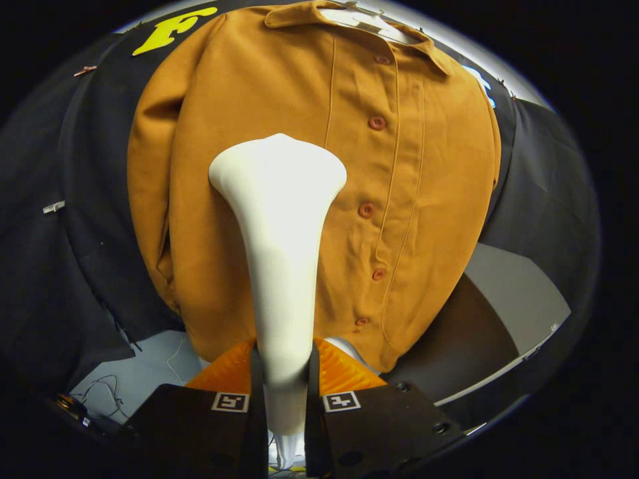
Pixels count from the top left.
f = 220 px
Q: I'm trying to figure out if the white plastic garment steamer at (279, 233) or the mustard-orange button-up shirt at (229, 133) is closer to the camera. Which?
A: The white plastic garment steamer sits closer.
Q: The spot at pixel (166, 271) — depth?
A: Its depth is about 208 mm.
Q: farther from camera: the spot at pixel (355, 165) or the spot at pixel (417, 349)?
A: The farther one is the spot at pixel (417, 349).
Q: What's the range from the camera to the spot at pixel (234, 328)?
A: The camera is 207 mm from the spot at pixel (234, 328).
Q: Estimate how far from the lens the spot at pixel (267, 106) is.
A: I'd estimate 130 mm.
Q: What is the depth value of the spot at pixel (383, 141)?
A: Its depth is about 162 mm.
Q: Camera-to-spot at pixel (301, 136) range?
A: Looks like 145 mm.
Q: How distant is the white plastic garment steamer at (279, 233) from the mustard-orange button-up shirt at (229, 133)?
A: I'd say 103 mm.
